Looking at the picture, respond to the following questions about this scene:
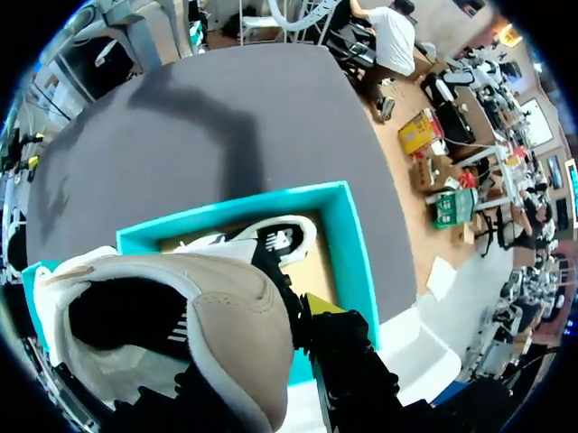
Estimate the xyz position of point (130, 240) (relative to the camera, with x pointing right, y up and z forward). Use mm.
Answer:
(-265, -33, 241)

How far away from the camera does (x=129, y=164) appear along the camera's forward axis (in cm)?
35.6

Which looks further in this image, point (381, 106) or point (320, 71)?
point (381, 106)

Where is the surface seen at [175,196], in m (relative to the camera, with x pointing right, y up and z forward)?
(-0.246, 0.054, 0.367)

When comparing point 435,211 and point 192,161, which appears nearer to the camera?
point 192,161

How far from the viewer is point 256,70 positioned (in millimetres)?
447

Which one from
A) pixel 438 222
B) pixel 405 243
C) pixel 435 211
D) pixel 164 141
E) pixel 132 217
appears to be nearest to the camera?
pixel 132 217

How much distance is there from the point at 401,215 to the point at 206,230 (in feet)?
1.537

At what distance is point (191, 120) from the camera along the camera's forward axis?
396mm

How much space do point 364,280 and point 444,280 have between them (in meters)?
1.773

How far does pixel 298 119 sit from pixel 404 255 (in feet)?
1.453

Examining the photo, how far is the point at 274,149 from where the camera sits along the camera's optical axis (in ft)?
1.356

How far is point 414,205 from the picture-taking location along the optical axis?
133.9cm

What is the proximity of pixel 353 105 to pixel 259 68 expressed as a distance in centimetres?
31.3

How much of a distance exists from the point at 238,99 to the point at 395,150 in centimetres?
146.3

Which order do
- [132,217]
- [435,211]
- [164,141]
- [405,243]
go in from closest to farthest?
[132,217] < [164,141] < [405,243] < [435,211]

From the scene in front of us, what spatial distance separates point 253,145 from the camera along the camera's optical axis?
1.337 ft

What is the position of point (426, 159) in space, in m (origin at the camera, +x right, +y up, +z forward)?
(1.164, 0.515, 1.229)

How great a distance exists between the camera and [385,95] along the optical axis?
1.501 meters

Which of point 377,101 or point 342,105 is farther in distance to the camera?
point 377,101

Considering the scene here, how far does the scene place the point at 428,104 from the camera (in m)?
1.641

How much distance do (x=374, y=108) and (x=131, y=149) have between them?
1.839 meters

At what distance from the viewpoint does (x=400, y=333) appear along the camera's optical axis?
77.2cm
